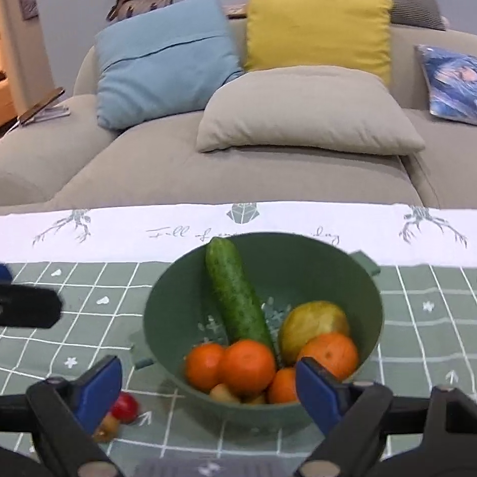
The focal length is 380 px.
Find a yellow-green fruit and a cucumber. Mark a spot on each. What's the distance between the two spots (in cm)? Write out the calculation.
Yellow-green fruit: at (311, 319), depth ~ 30.4 cm
Cucumber: at (239, 303), depth ~ 32.7 cm
Difference in the image plane ~ 6.0 cm
Depth difference = 32.7 - 30.4 = 2.3 cm
Distance = sqrt(difference in the image plane**2 + depth difference**2) = sqrt(6.0**2 + 2.3**2) = 6.4 cm
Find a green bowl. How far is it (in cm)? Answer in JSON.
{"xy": [289, 269], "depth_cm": 37.6}
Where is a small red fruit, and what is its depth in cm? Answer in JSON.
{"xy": [126, 408], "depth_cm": 30.3}
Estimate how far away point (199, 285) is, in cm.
37.2
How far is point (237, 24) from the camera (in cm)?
99.4
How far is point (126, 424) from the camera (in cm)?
31.0
